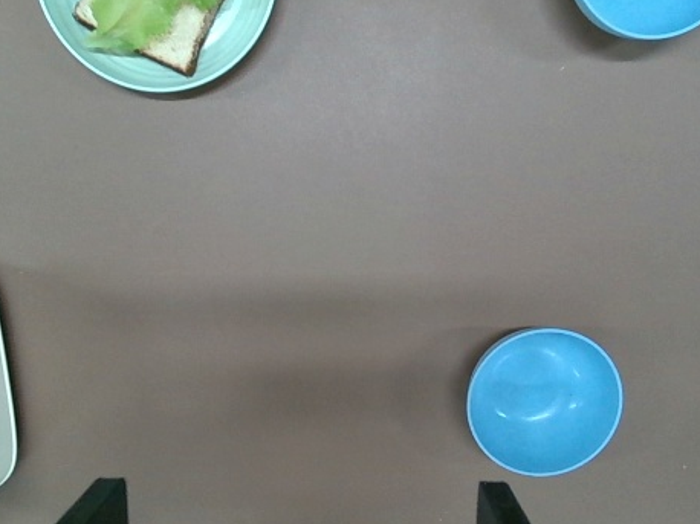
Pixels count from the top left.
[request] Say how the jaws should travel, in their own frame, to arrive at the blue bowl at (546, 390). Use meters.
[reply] It's 0.200 m right, 0.083 m down and 0.382 m forward in the gripper's frame.
